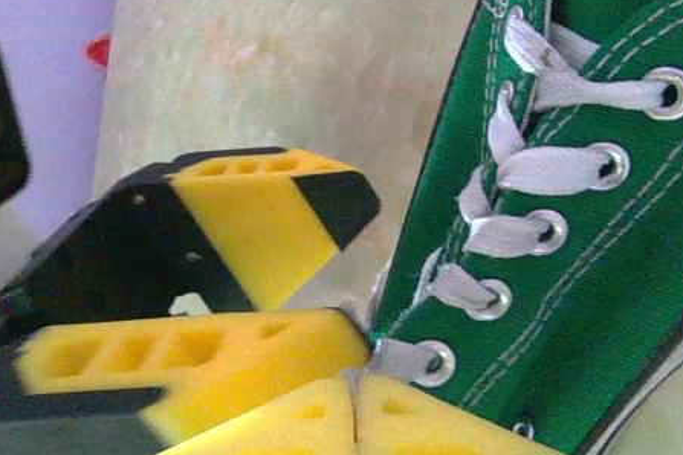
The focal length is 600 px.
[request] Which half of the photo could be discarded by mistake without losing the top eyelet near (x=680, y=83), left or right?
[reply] Left.
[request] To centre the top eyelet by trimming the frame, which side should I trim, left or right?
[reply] Left.
